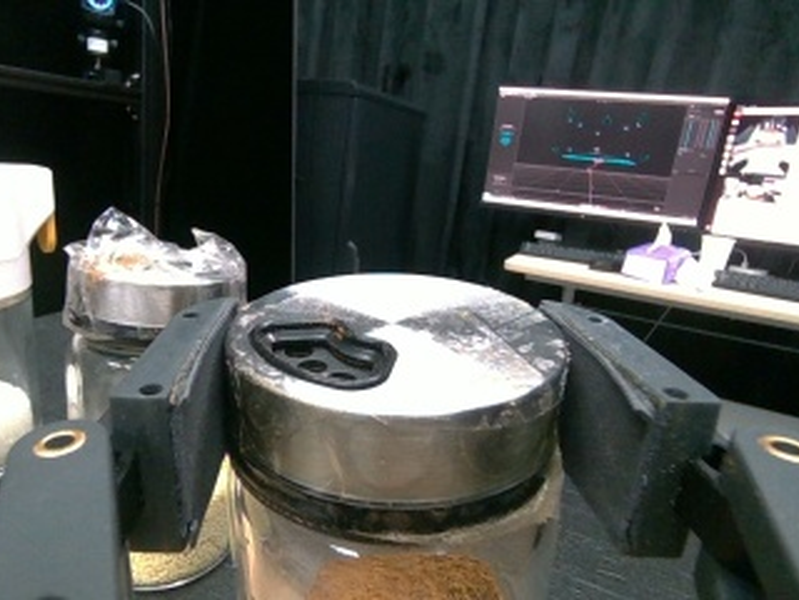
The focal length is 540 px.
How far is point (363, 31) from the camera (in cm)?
210.3
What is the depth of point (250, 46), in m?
1.342
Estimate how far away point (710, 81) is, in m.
1.622
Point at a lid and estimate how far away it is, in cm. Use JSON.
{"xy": [400, 368], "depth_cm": 6.8}
